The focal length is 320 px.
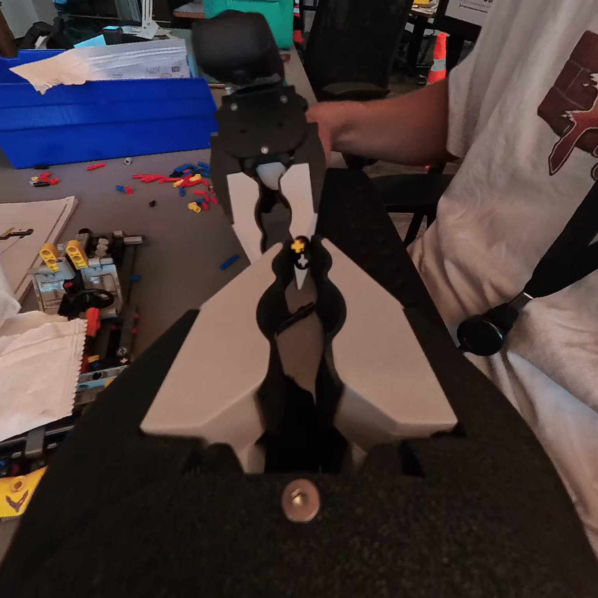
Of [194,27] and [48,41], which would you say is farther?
[48,41]

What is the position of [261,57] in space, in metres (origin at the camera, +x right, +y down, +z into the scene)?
(-0.021, -0.135, 0.168)

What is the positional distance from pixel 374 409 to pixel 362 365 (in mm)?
12

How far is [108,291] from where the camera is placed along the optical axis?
0.762 ft

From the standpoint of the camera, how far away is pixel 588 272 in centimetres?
18.4

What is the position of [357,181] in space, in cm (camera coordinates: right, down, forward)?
(7.8, -15.6, 40.7)

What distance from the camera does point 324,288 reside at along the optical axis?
112 millimetres

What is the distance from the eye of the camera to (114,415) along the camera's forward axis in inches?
2.69

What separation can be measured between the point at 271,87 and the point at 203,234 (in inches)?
6.59

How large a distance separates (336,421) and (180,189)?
40.2 centimetres

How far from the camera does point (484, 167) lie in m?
0.272

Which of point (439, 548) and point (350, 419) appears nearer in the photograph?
point (439, 548)

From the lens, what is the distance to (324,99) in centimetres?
88.4

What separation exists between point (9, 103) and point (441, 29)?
2.498 feet

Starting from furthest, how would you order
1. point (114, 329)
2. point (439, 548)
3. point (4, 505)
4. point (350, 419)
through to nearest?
point (114, 329) > point (4, 505) > point (350, 419) > point (439, 548)

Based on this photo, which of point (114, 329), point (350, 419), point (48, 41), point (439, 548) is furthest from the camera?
point (48, 41)

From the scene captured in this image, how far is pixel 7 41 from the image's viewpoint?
304.9 cm

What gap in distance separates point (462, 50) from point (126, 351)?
2.850 feet

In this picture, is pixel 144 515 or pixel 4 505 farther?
pixel 4 505

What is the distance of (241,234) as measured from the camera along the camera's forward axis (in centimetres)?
25.7

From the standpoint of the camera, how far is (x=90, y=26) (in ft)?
14.878

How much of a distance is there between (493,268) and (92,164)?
524 mm

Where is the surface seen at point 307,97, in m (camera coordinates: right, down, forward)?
(0.021, -0.494, 0.742)
